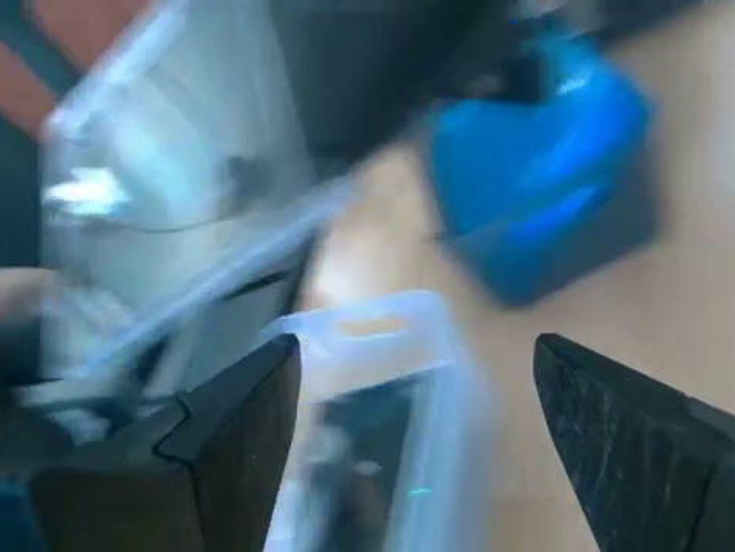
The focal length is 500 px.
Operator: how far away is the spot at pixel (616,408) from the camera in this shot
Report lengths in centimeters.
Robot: 7.9 cm
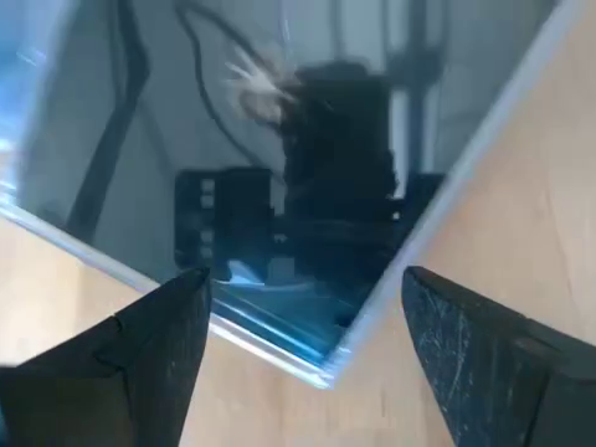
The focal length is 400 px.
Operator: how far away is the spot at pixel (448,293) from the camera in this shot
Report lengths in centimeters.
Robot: 9.0 cm
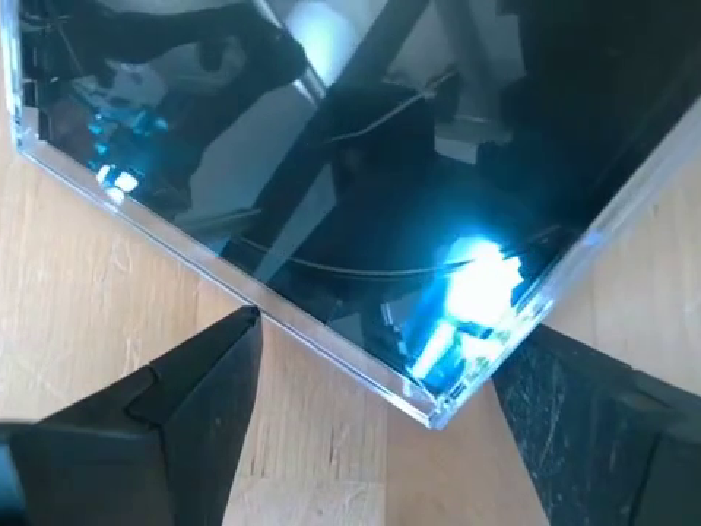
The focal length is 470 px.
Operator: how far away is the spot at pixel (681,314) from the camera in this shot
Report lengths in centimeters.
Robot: 10.5 cm
